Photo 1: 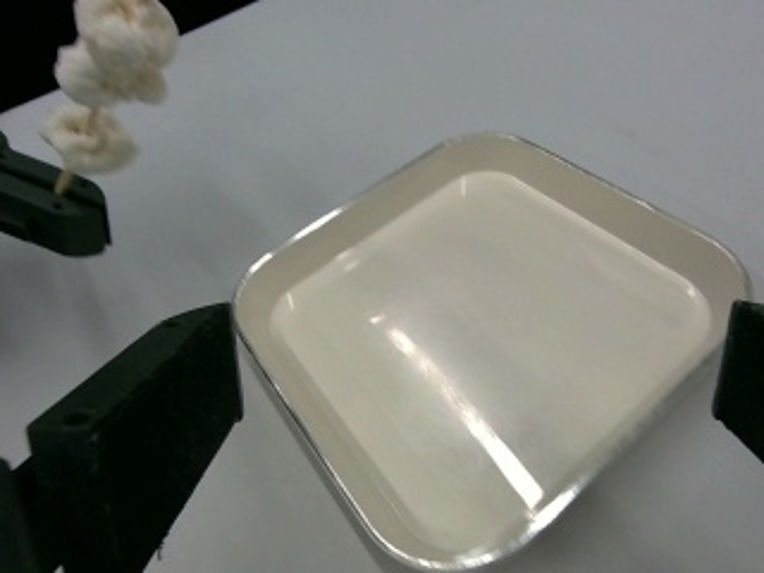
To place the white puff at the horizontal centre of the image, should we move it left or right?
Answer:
right
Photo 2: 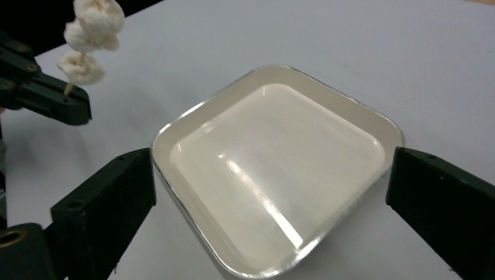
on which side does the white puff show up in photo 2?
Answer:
left
